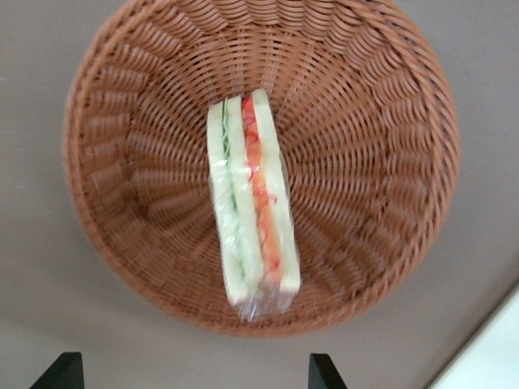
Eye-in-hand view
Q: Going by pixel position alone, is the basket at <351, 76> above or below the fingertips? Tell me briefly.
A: The basket at <351, 76> appears above the fingertips in the image.
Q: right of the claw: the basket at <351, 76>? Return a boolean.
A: True
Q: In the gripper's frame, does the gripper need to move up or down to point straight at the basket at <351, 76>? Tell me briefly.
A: It's up in the gripper's frame.
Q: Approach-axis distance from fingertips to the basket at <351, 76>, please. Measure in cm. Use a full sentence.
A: Along the tool axis, the basket at <351, 76> sits beyond the tool tip by 15.2 cm.
